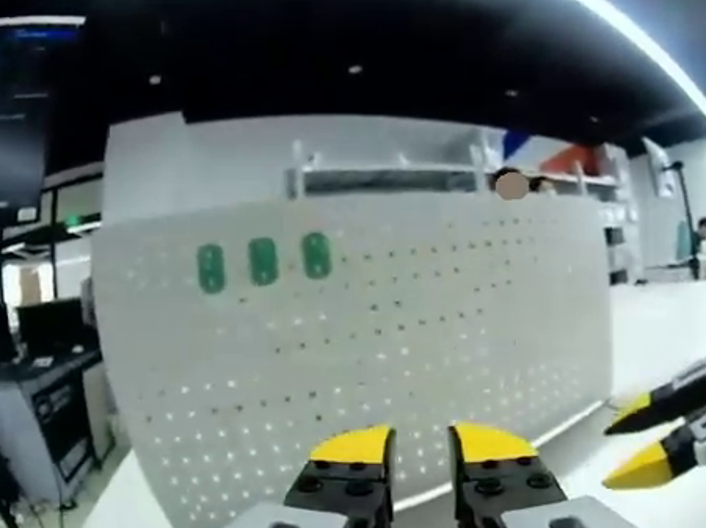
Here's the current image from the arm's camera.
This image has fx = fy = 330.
<question>Tell me how far into the scene the spot at [590, 455] sits, measured from the camera.
(A) 30.8 centimeters
(B) 17.4 centimeters
(C) 54.2 centimeters
(D) 95.6 centimeters</question>
<answer>(A)</answer>
<question>If I'm looking through this camera, how far away is the spot at [496, 304]?
(A) 22.8 centimeters
(B) 37.4 centimeters</question>
<answer>(B)</answer>
<question>How far is the spot at [251, 318] from where the picture was taken?
(A) 54.5 centimeters
(B) 9.6 centimeters
(C) 17.1 centimeters
(D) 30.5 centimeters</question>
<answer>(D)</answer>
<question>which is nearer, the spot at [592, 144] or the spot at [251, 232]
(A) the spot at [251, 232]
(B) the spot at [592, 144]</question>
<answer>(A)</answer>
<question>Checking: how far is the spot at [662, 231] from my camera right now?
(A) 188.0 centimeters
(B) 323.9 centimeters</question>
<answer>(B)</answer>
